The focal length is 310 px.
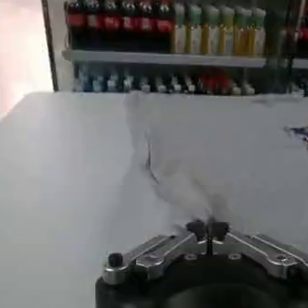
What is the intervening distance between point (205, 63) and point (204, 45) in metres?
0.08

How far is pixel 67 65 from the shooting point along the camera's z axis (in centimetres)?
140.3

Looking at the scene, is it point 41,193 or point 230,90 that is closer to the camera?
point 41,193

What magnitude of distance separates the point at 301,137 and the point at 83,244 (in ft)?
1.22

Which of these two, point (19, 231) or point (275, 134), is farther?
point (275, 134)

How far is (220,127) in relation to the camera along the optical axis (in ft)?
1.66

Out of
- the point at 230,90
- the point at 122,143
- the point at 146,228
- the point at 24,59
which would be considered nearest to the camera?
the point at 146,228

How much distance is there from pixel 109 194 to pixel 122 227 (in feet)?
0.19

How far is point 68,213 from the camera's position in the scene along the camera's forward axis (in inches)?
12.79

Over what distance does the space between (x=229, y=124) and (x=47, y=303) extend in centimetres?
38.8

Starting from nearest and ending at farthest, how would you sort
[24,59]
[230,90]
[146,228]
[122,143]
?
1. [146,228]
2. [122,143]
3. [230,90]
4. [24,59]

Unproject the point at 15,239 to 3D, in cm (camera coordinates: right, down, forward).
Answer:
(-12.6, 7.8, 29.5)

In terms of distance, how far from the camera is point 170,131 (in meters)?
0.49

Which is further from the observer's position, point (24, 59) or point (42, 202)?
point (24, 59)

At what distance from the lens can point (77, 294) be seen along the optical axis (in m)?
0.24

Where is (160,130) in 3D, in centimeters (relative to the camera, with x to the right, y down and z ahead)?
(1.2, -3.7, 49.5)

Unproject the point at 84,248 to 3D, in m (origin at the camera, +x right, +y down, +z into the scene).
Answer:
(-0.061, 0.085, 0.284)

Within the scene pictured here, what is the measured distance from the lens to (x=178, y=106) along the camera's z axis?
589mm

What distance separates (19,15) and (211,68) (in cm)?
110.6

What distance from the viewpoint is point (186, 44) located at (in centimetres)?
133.0

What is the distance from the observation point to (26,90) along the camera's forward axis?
196.4 cm

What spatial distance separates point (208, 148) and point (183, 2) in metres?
1.28

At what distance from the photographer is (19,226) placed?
0.31 metres
